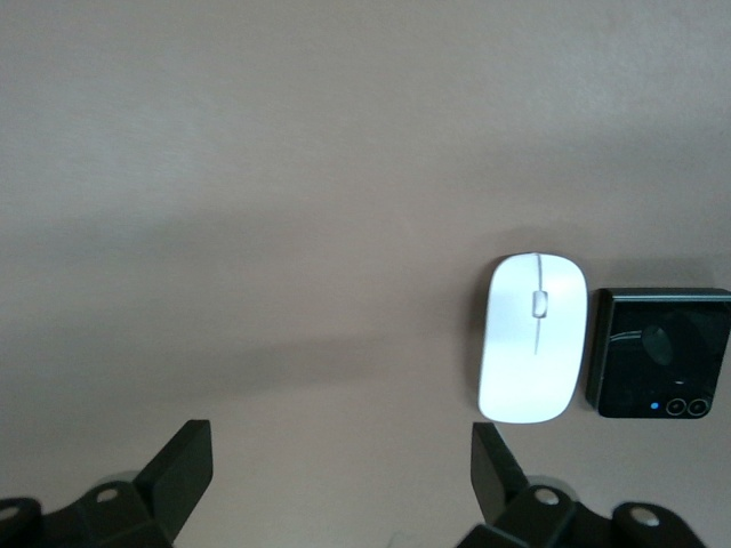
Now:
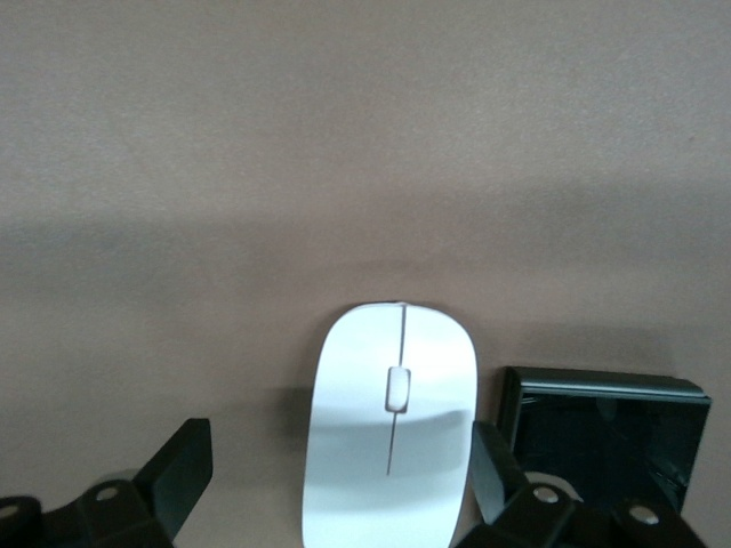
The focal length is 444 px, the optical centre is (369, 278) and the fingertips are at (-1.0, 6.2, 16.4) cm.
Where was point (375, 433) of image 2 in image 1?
[527, 330]
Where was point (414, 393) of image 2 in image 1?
[549, 305]
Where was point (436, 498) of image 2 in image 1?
[563, 370]
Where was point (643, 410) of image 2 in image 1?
[693, 308]
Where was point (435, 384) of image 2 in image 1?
[562, 299]
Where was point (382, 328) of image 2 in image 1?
[526, 268]
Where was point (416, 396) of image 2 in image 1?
[551, 307]
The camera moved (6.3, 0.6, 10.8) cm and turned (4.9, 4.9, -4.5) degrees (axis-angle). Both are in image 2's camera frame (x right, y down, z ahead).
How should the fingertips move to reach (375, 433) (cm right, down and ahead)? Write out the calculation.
In image 1: (527, 330)
Lens distortion: small
Corrected for the turn = (527, 330) rotated by (-4.9, -4.9, 4.5) degrees = (481, 378)
Parallax in x = 481 − 375 = 106 px
Pixels from centre = 481 − 369 = 112 px
Depth = (focal length × move right − pixels from centre × move ahead) / parallax = (444 × 6.3 − 112 × 10.8) / 106 = (2797.2 − 1209.6) / 106 = 1587.6 / 106 = 15.0 cm
Right of the camera = (x − centre x) × depth / focal length = (375 − 369) × 15.0 / 444 = 0.2 cm
Down from the camera = (y − centre y) × depth / focal length = (433 − 278) × 15.0 / 444 = 5.2 cm
From the fingertips = (right, down, depth) − fingertips = (0.2, 5.2, 15.0) − (-1.0, 6.2, 16.4) = (1.2, -1.0, -1.4) cm
Between the fingers? maybe
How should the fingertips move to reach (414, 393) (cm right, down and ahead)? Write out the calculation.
In image 1: (549, 305)
Lens distortion: small
Corrected for the turn = (549, 305) rotated by (-4.9, -4.9, 4.5) degrees = (504, 354)
Parallax in x = 504 − 414 = 90 px
Pixels from centre = 504 − 369 = 135 px
Depth = (focal length × move right − pixels from centre × move ahead) / parallax = (444 × 6.3 − 135 × 10.8) / 90 = (2797.2 − 1458) / 90 = 1339.2 / 90 = 14.9 cm
Right of the camera = (x − centre x) × depth / focal length = (414 − 369) × 14.9 / 444 = 1.5 cm
Down from the camera = (y − centre y) × depth / focal length = (393 − 278) × 14.9 / 444 = 3.9 cm
From the fingertips = (right, down, depth) − fingertips = (1.5, 3.9, 14.9) − (-1.0, 6.2, 16.4) = (2.5, -2.3, -1.5) cm
Between the fingers? no
